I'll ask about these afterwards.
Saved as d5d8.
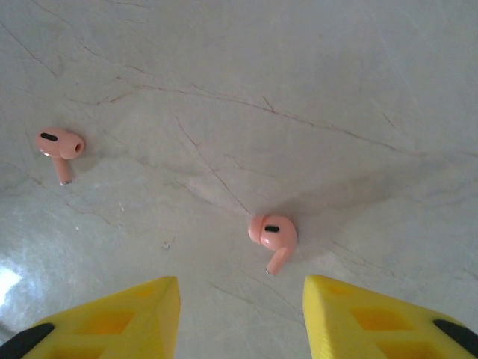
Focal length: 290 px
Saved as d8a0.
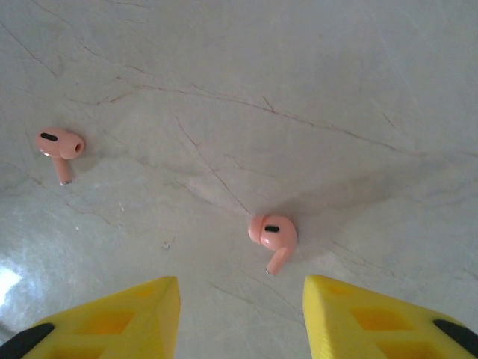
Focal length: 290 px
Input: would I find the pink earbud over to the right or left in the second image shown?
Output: left
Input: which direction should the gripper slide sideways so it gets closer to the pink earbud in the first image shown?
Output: left
